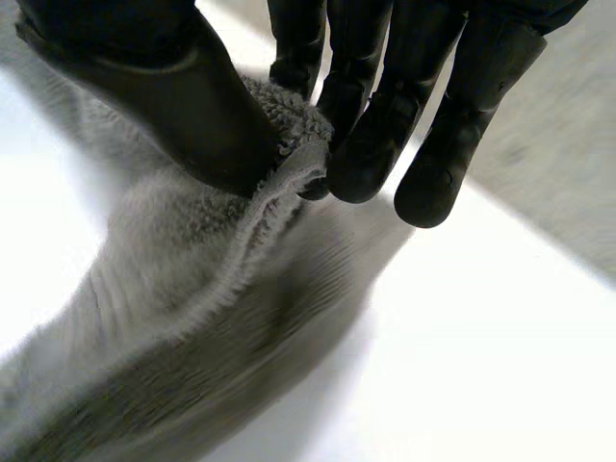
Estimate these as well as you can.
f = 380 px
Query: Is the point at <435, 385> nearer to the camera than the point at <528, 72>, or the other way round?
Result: point at <435, 385>
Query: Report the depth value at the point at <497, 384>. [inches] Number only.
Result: 10.1
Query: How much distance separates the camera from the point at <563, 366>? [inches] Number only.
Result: 12.3
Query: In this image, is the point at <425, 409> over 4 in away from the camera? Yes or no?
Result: yes
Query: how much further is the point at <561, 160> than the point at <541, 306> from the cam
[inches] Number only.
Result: 6.0
